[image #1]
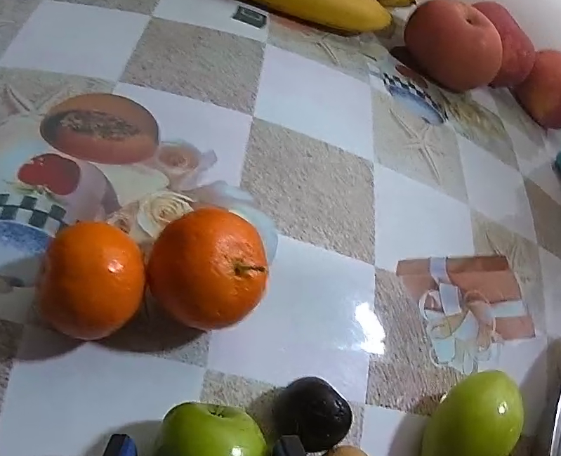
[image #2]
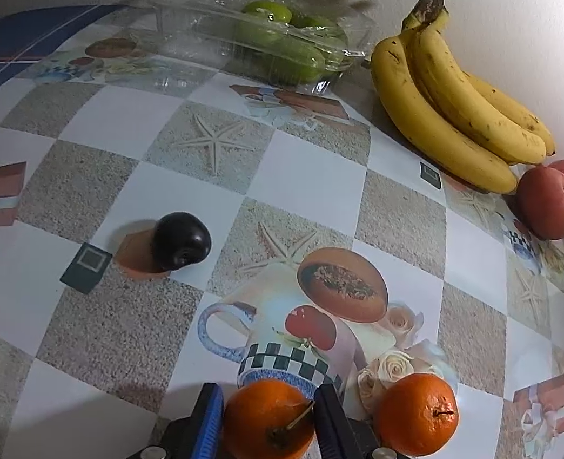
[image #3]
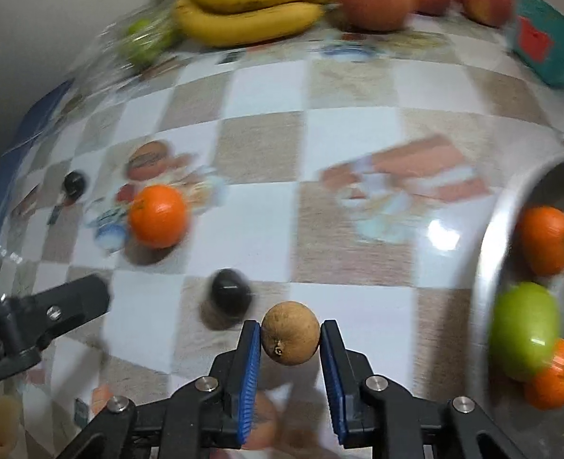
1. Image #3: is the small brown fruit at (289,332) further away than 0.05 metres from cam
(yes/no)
Yes.
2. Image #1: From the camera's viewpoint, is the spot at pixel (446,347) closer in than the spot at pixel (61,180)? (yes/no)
No.
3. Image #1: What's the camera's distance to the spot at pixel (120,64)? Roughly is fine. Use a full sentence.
The spot at pixel (120,64) is at a depth of 0.20 metres.
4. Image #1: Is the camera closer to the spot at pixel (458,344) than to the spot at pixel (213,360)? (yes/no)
No.
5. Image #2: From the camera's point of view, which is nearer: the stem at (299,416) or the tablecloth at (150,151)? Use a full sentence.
From the camera's viewpoint, the closer of the stem at (299,416) and the tablecloth at (150,151) is the stem.
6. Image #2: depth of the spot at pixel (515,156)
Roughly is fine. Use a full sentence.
The spot at pixel (515,156) lies at roughly 0.24 metres from the camera.
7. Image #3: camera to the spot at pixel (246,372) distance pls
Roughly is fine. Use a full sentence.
Seen from the camera, the spot at pixel (246,372) lies at a depth of 0.08 metres.
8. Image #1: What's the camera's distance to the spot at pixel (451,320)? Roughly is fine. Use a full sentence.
The spot at pixel (451,320) is at a depth of 0.20 metres.
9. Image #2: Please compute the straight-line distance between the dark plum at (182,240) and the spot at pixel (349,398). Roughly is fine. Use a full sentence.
The direct distance between the dark plum at (182,240) and the spot at pixel (349,398) works out to 0.11 metres.
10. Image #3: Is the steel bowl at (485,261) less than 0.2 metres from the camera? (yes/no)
Yes.
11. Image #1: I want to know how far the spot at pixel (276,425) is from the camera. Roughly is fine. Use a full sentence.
As far as I can tell, the spot at pixel (276,425) is 0.14 metres from the camera.
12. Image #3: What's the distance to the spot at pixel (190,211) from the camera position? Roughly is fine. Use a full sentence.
The photo places the spot at pixel (190,211) at a depth of 0.19 metres.
